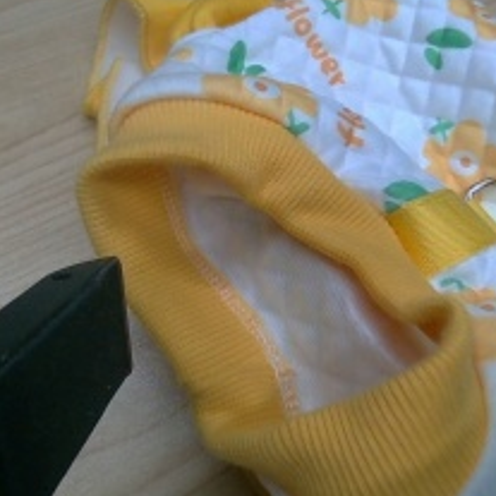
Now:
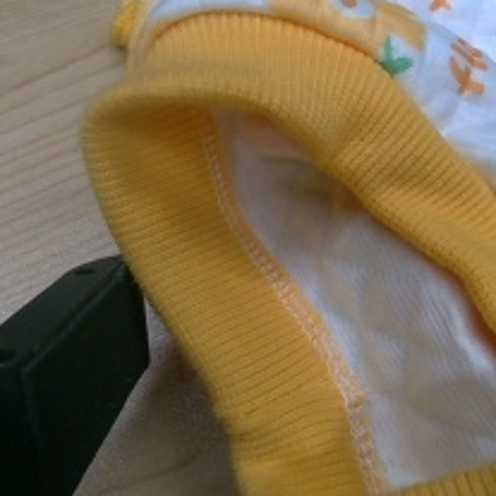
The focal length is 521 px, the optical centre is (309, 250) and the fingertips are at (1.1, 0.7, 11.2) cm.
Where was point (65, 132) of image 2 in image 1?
[48, 183]
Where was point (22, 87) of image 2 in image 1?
[11, 148]
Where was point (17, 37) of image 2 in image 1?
[5, 107]
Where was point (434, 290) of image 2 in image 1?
[334, 285]
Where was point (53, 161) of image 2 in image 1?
[40, 205]
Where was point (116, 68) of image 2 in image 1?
[85, 131]
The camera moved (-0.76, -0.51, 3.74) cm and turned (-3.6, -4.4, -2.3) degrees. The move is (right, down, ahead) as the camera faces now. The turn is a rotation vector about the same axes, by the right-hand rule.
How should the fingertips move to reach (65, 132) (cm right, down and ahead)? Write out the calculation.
Match in image 1: (48, 183)
Lens distortion: small
Without the rotation = (48, 183) rotated by (3.6, 4.4, 2.3) degrees = (97, 143)
Parallax in x = 97 - 65 = 32 px
Pixels from centre = 97 - 309 = -212 px
Depth = (focal length * move right - pixels from centre * move ahead) / parallax = (521 * (-0.76) - (-212) * 3.74) / 32 = (-395.96 - (-792.88)) / 32 = 396.92 / 32 = 12.4 cm
Right of the camera = (x - centre x) * depth / focal length = (65 - 309) * 12.4 / 521 = -5.8 cm
Down from the camera = (y - centre y) * depth / focal length = (132 - 250) * 12.4 / 521 = -2.8 cm
Offset = (right, down, depth) - fingertips = (-5.8, -2.8, 12.4) - (1.1, 0.7, 11.2) = (-6.9, -3.5, 1.2) cm
Between the fingers? no
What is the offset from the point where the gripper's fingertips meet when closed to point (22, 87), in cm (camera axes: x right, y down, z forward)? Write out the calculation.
Match in image 1: (11, 148)
Lens distortion: small
Without the rotation = (11, 148) rotated by (3.6, 4.4, 2.3) degrees = (63, 107)
Parallax in x = 63 - 22 = 41 px
Pixels from centre = 63 - 309 = -246 px
Depth = (focal length * move right - pixels from centre * move ahead) / parallax = (521 * (-0.76) - (-246) * 3.74) / 41 = (-395.96 - (-920.04)) / 41 = 524.08 / 41 = 12.8 cm
Right of the camera = (x - centre x) * depth / focal length = (22 - 309) * 12.8 / 521 = -7.1 cm
Down from the camera = (y - centre y) * depth / focal length = (87 - 250) * 12.8 / 521 = -4.0 cm
Offset = (right, down, depth) - fingertips = (-7.1, -4.0, 12.8) - (1.1, 0.7, 11.2) = (-8.2, -4.7, 1.6) cm
Between the fingers? no
